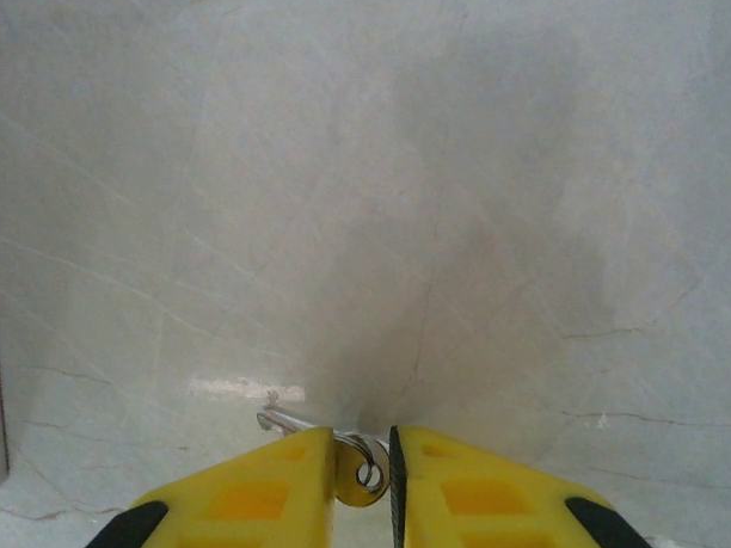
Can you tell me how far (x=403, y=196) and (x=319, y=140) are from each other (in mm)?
17

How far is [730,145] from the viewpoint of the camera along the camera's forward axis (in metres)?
0.068

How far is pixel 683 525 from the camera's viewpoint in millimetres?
89

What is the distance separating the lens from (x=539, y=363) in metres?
0.084

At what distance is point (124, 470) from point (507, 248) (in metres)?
0.106

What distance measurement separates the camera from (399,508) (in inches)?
3.19

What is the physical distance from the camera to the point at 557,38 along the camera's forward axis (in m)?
0.068

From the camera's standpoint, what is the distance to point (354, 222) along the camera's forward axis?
0.083 meters

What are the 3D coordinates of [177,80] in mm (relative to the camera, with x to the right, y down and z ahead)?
(-33, -34, 82)

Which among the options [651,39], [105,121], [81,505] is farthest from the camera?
[81,505]

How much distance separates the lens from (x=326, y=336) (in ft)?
0.300

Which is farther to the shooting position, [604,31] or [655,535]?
[655,535]

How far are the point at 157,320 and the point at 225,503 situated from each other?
44mm

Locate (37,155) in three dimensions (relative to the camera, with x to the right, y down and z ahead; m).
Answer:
(-0.066, -0.024, 0.092)

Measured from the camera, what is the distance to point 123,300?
9.9 cm

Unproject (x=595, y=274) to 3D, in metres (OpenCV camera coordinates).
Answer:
(0.038, 0.000, 0.078)

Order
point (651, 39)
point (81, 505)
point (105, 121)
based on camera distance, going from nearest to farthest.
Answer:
point (651, 39), point (105, 121), point (81, 505)

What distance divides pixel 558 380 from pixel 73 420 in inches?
4.42

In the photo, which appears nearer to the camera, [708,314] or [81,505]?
[708,314]

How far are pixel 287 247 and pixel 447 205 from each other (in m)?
0.030

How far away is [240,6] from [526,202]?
0.056 m

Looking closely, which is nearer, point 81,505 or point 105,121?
point 105,121

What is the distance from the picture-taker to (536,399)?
8.7cm
